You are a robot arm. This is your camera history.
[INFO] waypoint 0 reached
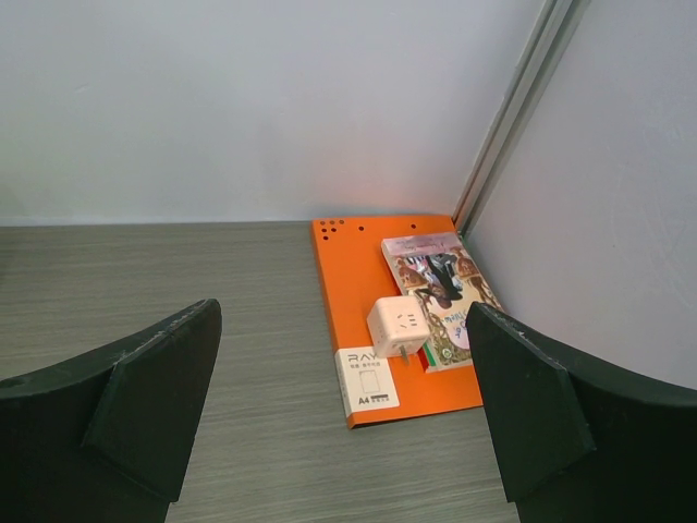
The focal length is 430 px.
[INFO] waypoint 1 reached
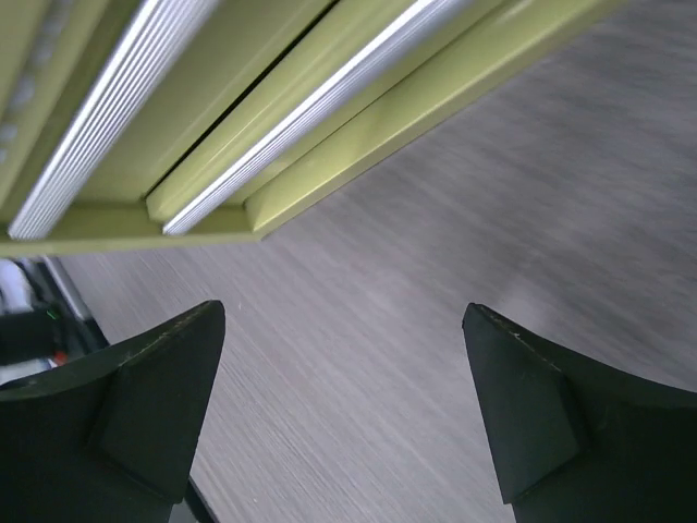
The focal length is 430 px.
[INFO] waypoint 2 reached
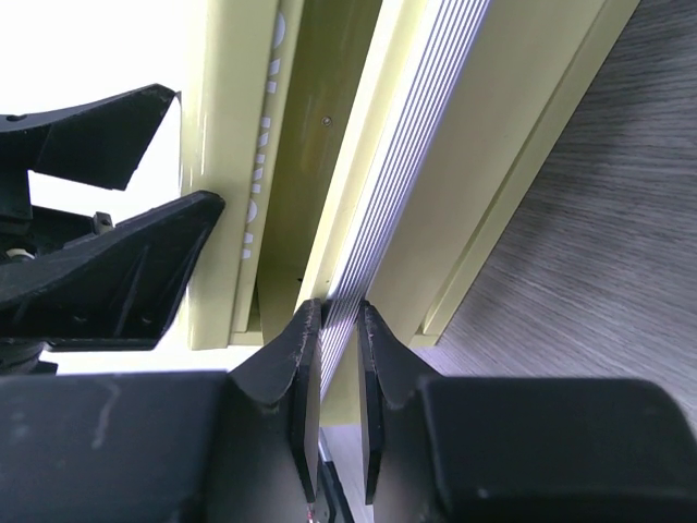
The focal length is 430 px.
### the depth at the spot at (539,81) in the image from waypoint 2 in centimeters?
18.5

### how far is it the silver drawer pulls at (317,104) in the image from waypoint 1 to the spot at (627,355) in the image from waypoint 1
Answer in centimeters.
14.8

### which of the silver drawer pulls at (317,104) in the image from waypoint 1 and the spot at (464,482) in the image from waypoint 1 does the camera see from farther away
spot at (464,482) in the image from waypoint 1

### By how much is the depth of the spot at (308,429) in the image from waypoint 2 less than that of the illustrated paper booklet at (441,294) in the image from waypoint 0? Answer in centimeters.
48.8

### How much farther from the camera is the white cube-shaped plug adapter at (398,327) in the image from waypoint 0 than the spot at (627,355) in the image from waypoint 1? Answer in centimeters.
34.2

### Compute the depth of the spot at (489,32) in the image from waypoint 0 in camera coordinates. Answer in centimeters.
48.3

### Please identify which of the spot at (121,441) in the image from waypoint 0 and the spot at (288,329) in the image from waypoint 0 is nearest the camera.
spot at (121,441) in the image from waypoint 0

